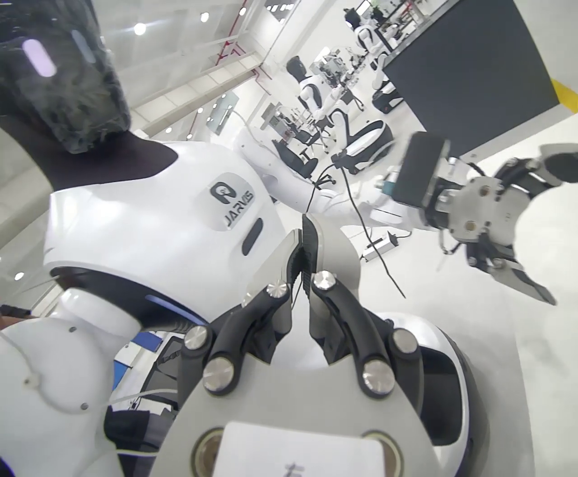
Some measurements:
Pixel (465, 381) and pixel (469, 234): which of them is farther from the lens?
pixel (465, 381)
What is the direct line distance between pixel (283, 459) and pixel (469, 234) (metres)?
approximately 0.27 m
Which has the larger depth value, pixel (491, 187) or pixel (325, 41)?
pixel (325, 41)
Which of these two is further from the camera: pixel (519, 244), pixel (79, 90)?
pixel (519, 244)
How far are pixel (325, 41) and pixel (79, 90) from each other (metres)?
approximately 6.20 m
